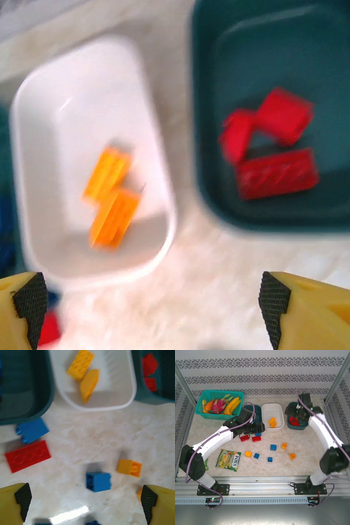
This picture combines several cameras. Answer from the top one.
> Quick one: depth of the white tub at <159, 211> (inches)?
12.5 inches.
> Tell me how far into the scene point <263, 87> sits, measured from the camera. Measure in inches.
About 12.2 inches from the camera.
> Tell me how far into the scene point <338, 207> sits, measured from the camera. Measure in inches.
10.7 inches or so.
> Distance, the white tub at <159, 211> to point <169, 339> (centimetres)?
Around 13.2 centimetres.
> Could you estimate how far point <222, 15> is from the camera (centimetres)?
The camera is 30.6 centimetres from point <222, 15>.
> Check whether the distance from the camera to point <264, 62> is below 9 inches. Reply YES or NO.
NO
